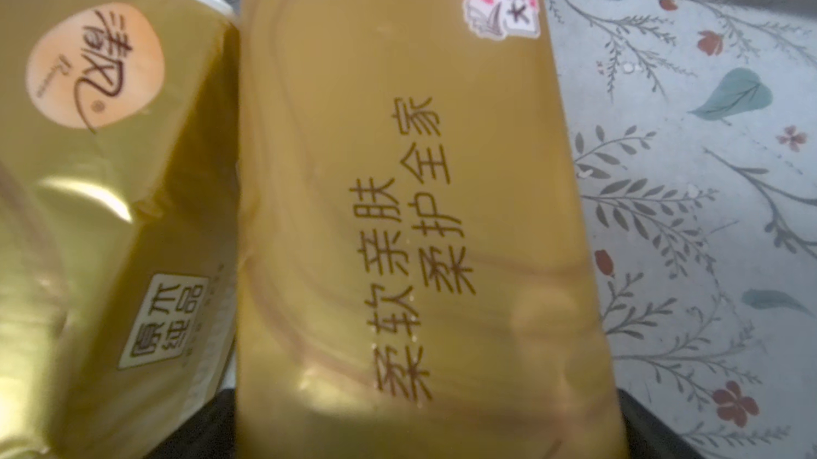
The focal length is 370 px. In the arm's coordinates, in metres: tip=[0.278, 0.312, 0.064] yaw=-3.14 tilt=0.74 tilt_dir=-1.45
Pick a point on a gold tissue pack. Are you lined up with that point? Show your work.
Gold tissue pack: at (402, 222)
Spot straight below the gripper: (436, 380)
Offset right in the picture ≈ -0.002 m
Offset up in the picture ≈ 0.041 m
Picture right, in the arm's axes = (cos(yaw), sin(yaw)) = (cos(-3.14), sin(-3.14)) = (-1.000, -0.002)
Picture up, in the arm's axes = (-sin(yaw), cos(yaw)) = (0.002, -1.000)
Move = offset right · picture right + offset up · picture up = -0.002 · (-1.000, -0.002) + 0.041 · (0.002, -1.000) = (0.002, -0.041) m
Target = tip + move = (0.278, 0.312) + (0.002, -0.041) = (0.280, 0.271) m
Distance to move = √(0.002² + (-0.041)²) = 0.041 m
Lined up (within 0.02 m)? 0.041 ≥ 0.02, so no
